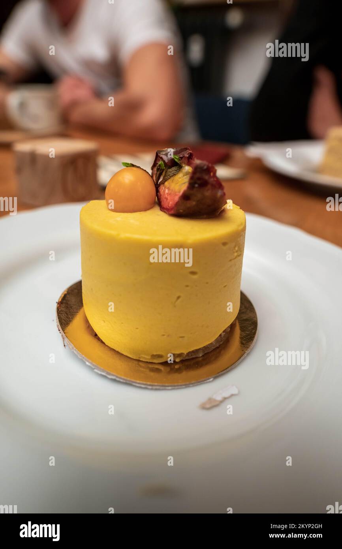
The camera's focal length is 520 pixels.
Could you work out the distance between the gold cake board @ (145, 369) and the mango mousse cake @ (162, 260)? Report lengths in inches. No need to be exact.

About 2 inches.

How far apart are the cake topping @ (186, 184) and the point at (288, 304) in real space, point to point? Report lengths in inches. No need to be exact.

About 3 inches.

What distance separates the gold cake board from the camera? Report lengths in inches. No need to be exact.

About 8 inches.

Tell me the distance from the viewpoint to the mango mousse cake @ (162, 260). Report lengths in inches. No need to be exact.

About 8 inches.

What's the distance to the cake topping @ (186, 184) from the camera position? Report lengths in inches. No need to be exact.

About 8 inches.

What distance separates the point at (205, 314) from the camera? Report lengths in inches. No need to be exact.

About 8 inches.

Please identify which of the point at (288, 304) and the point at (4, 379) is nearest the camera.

The point at (4, 379).

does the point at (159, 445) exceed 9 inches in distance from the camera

Nope.

